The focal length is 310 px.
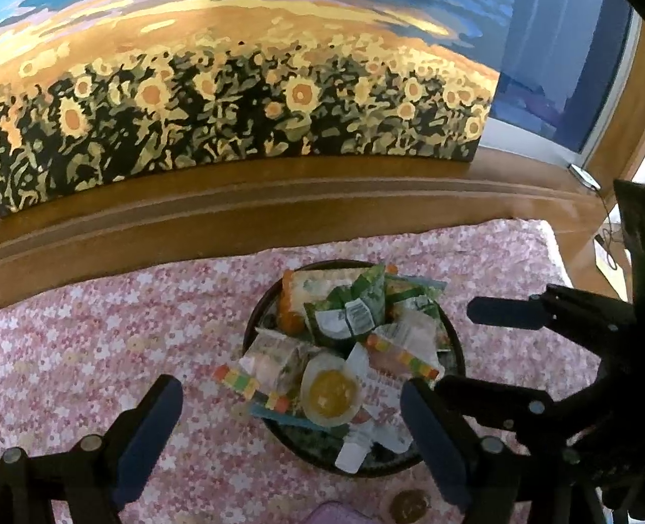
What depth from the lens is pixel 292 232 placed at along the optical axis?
0.838ft

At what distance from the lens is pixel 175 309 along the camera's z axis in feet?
0.703

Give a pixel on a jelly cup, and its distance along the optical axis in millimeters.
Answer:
(332, 395), 172 millimeters

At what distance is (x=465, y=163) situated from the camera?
33.2cm

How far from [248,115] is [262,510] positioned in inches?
10.89

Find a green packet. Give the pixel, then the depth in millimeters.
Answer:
(348, 311), 192 millimeters

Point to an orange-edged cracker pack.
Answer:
(298, 294)

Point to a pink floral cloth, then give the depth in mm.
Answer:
(75, 354), 174 mm

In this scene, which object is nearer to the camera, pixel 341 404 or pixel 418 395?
pixel 418 395

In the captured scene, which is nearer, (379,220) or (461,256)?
(379,220)

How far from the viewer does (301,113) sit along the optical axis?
228 mm

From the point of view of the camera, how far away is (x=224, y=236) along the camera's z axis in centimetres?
23.1

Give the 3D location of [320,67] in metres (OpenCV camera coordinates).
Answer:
(0.003, -0.152, 0.206)

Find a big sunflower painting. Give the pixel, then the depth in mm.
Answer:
[226, 102], 199 mm

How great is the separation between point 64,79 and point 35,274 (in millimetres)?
158

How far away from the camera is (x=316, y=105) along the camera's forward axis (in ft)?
0.746

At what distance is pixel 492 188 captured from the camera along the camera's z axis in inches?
12.59

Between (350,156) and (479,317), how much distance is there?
0.579ft

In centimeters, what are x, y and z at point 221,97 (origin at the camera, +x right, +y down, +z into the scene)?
(-7.0, -12.3, 19.5)

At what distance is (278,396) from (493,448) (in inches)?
5.17

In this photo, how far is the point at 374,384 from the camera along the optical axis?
0.189 metres

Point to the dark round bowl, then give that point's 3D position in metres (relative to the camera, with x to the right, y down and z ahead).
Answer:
(455, 355), at (0.114, 0.076, 0.236)

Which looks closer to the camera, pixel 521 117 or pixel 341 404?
pixel 341 404
